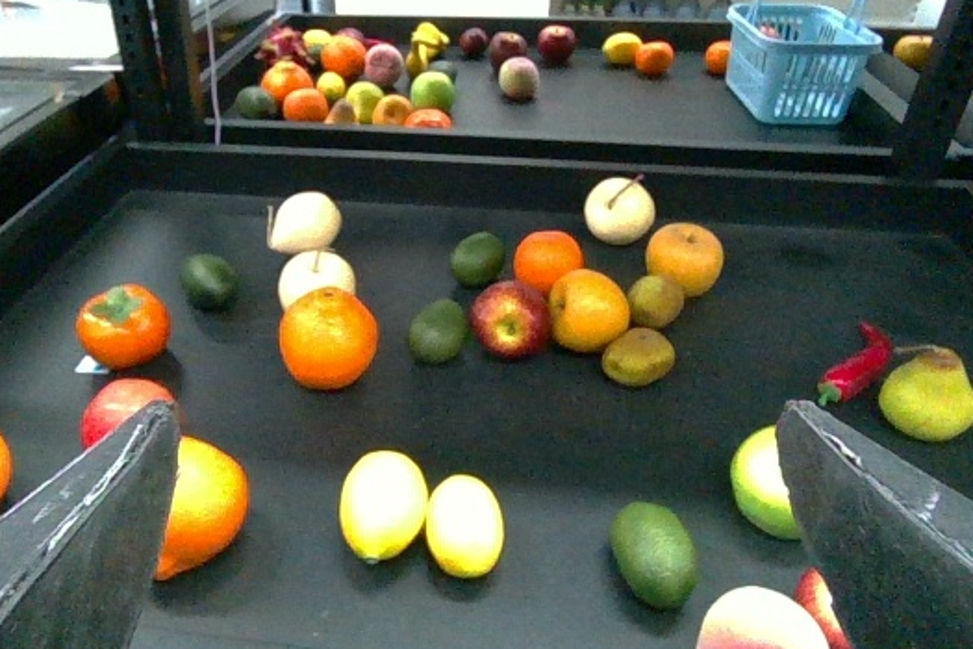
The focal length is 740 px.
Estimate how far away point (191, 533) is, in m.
0.522
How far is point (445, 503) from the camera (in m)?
0.562
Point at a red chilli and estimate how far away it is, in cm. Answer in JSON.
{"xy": [853, 368], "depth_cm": 69.9}
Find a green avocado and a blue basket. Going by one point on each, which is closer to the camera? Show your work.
Green avocado: pixel (655, 553), depth ~ 51.4 cm
Blue basket: pixel (801, 58), depth ~ 128.2 cm
Compare the depths: 51.4 < 128.2
Closer to the camera: green avocado
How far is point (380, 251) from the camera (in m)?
0.954
